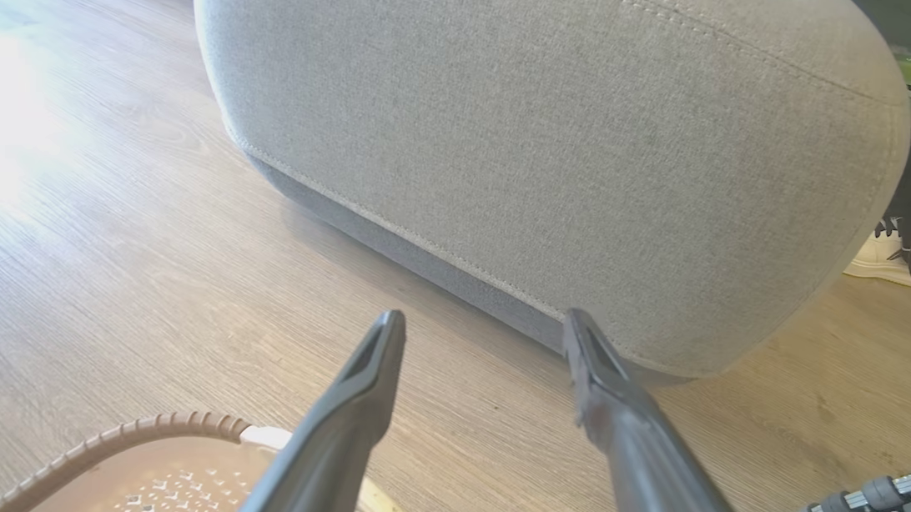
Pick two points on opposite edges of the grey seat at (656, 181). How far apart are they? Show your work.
Actual size ≈ 52.3 cm
Edges: (271, 181), (896, 181)
Size in the image = 896 − 271 = 625 px
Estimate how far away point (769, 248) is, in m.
0.248
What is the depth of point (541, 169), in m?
0.278
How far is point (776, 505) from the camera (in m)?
0.401
